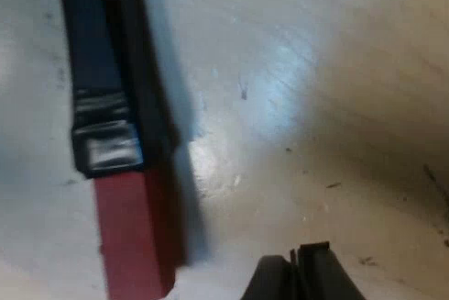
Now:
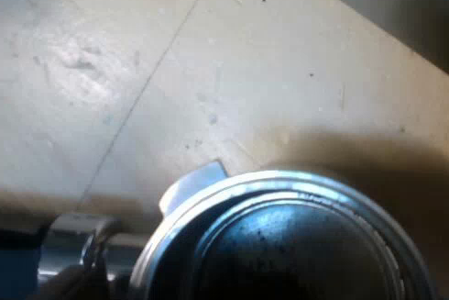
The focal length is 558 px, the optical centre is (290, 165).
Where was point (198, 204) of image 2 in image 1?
out of view
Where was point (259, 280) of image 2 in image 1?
out of view
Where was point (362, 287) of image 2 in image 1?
out of view
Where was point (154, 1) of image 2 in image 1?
out of view
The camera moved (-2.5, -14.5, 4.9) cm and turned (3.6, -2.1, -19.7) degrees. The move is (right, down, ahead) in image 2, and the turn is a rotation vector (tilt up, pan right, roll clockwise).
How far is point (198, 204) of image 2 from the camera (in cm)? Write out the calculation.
Same point in image 1: out of view, so can't triangulate
Depth ≈ 10.6 cm
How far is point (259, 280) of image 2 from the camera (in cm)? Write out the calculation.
Same point in image 1: out of view, so can't triangulate
Depth ≈ 12.9 cm
